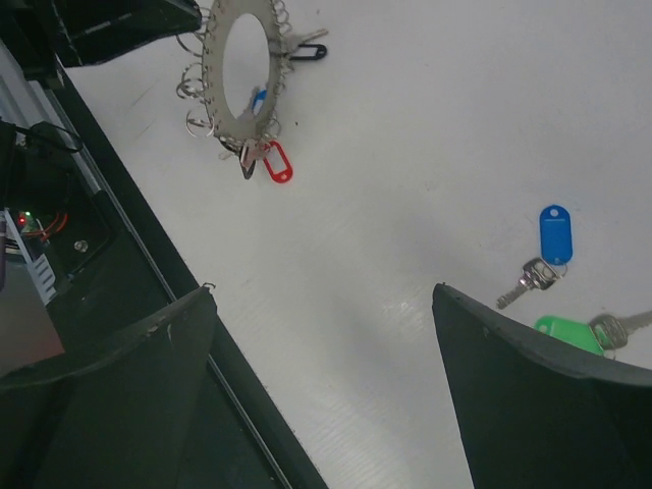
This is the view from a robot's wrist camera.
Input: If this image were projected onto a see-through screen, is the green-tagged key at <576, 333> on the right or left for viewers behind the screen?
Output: left
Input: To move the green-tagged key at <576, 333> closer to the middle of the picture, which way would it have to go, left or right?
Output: left
